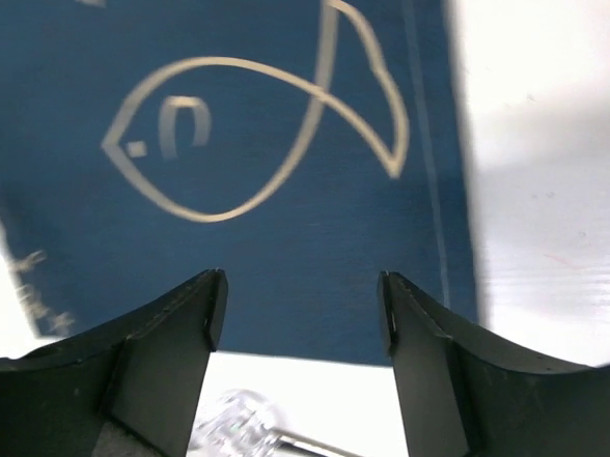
camera-to-spot at [232, 354] distance (m): 0.33
camera-to-spot at [106, 243] distance (m): 0.36
camera-to-spot at [520, 230] distance (m): 0.21
